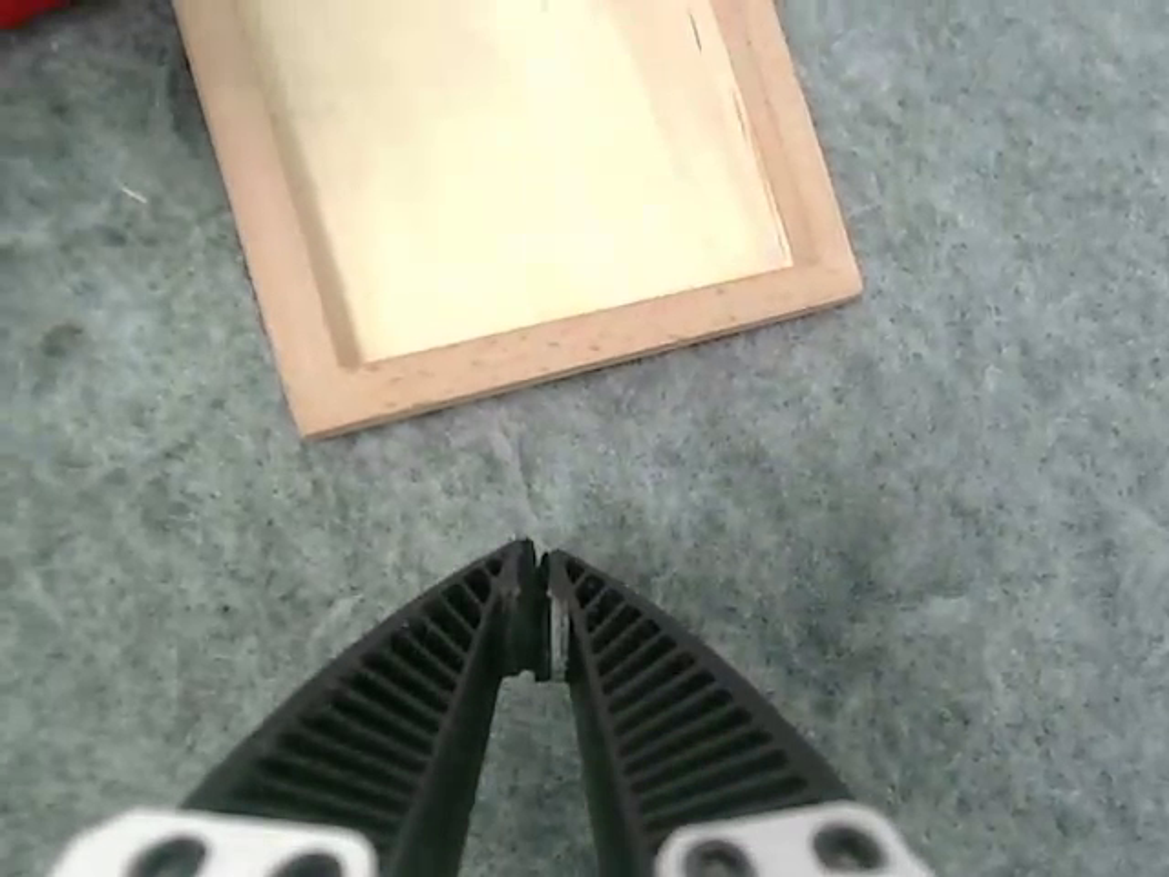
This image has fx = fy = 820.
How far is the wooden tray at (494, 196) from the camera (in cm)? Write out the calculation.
Actual span ≈ 12.4 cm
Opposite edges: (237, 222), (794, 78)
Span in pixels = √((794 − 237)² + (222 − 78)²) = 575 px
Depth = focal length × actual span ÷ span in pixels = 820 × 12.4 ÷ 575 = 17.7 cm
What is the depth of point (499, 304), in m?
0.162
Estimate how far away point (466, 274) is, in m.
0.161
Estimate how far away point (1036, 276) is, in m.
0.204
